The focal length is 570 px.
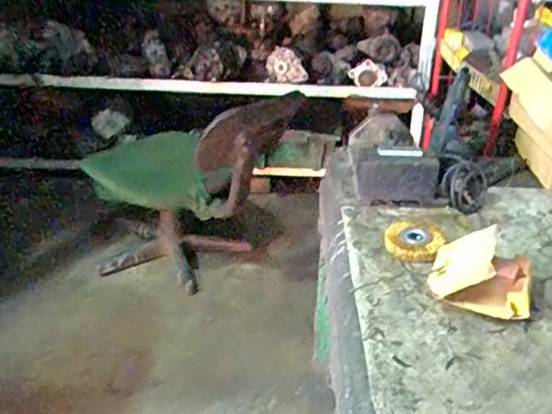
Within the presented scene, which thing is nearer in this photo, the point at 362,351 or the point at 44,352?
the point at 362,351

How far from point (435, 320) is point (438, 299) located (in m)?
0.04

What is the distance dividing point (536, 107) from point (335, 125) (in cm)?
100.1

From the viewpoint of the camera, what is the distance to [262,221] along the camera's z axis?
2052 mm

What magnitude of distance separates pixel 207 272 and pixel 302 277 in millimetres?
322

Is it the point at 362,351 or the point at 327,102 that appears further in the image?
the point at 327,102

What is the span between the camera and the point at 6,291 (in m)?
1.91

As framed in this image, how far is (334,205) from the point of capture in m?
1.17

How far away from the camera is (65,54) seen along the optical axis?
210.8 centimetres

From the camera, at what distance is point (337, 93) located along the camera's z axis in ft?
6.88

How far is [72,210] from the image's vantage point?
77.22 inches

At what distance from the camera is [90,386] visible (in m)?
1.53

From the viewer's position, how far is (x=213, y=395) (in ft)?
4.82

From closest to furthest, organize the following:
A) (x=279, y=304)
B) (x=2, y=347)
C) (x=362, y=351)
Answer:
(x=362, y=351)
(x=2, y=347)
(x=279, y=304)

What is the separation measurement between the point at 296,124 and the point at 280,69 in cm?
20.1

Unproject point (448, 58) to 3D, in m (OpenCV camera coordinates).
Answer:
(0.575, -0.493, 1.892)

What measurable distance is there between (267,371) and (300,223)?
657 millimetres

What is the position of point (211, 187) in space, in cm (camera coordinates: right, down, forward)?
(-20.3, -6.1, 183.5)

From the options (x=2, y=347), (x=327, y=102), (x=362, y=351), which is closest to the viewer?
(x=362, y=351)

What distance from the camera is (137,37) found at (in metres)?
2.08

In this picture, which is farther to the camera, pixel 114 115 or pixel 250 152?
pixel 114 115

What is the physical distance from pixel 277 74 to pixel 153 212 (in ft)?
2.13

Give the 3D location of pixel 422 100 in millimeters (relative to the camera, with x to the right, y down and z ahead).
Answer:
(533, -390, 2075)
